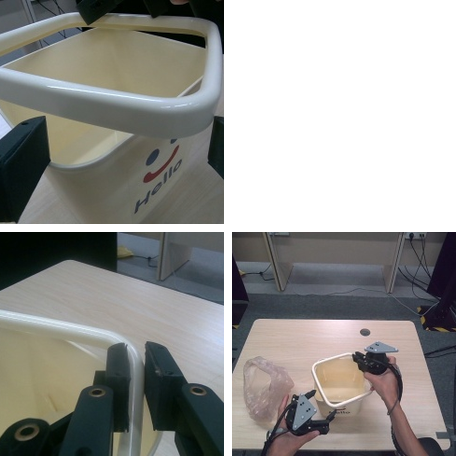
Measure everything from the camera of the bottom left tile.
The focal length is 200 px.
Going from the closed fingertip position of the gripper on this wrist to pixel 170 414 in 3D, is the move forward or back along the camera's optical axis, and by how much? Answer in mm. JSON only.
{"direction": "back", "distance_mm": 36}

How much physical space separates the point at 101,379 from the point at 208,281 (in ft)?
6.460

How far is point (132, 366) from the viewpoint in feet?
0.304

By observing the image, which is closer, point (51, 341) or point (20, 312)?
point (51, 341)

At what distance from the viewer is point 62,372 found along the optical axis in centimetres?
18.0

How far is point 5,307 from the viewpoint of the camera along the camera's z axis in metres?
0.455

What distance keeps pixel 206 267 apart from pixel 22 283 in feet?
6.383

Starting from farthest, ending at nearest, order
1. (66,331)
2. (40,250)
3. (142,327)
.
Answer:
(40,250)
(142,327)
(66,331)

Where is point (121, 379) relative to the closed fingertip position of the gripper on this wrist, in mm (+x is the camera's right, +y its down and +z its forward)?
(-8, 6, -39)

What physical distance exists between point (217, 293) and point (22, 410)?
178.3 centimetres

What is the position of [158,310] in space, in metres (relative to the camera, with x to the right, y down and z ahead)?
(0.095, -0.070, 0.415)

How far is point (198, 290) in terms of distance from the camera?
1677 mm

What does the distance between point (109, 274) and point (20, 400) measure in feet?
1.370

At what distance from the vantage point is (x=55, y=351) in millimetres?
170

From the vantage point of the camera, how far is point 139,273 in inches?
75.12

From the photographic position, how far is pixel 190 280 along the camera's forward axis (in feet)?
5.916

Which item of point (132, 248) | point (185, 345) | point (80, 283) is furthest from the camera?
point (132, 248)

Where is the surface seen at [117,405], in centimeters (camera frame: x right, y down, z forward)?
(0.2, 2.2, 7.3)

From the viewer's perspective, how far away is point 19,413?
0.718 feet

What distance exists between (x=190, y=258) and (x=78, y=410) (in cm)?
238.6

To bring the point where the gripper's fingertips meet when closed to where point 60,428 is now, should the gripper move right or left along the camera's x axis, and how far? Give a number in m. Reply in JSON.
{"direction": "left", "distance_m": 0.027}

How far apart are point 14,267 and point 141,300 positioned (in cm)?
71.4

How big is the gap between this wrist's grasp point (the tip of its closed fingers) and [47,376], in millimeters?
114

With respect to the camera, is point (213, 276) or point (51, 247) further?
point (213, 276)

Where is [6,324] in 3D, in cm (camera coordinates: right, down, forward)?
(-6.5, -1.2, 12.6)

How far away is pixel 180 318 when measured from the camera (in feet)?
1.284

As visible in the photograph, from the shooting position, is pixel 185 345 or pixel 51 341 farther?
pixel 185 345
